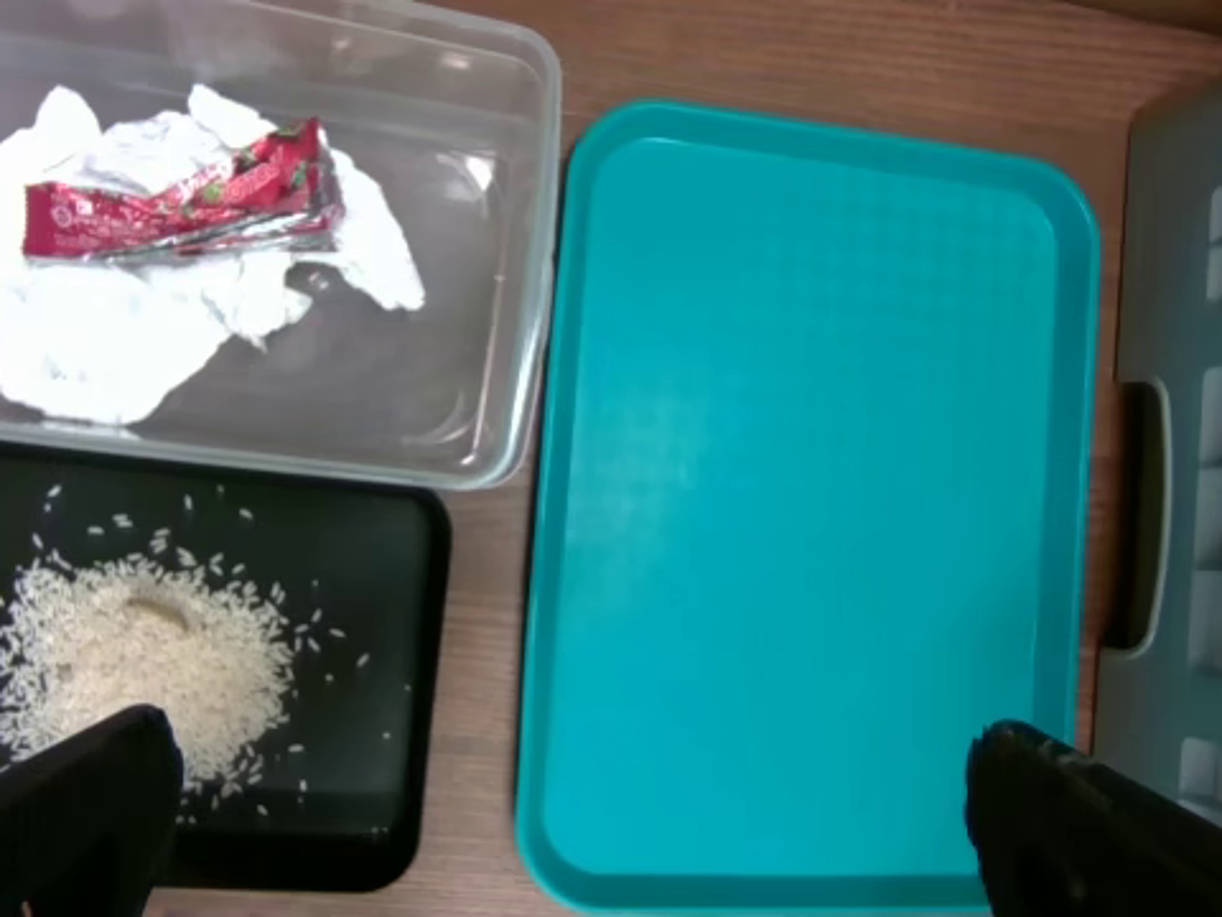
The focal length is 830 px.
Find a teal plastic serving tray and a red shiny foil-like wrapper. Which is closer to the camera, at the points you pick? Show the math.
Teal plastic serving tray: pixel (810, 559), depth ≈ 44.6 cm
Red shiny foil-like wrapper: pixel (260, 202), depth ≈ 36.3 cm
Comparison: 36.3 < 44.6
Closer: red shiny foil-like wrapper
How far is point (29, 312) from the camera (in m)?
0.368
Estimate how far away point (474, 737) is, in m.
0.414
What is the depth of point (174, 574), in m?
0.393
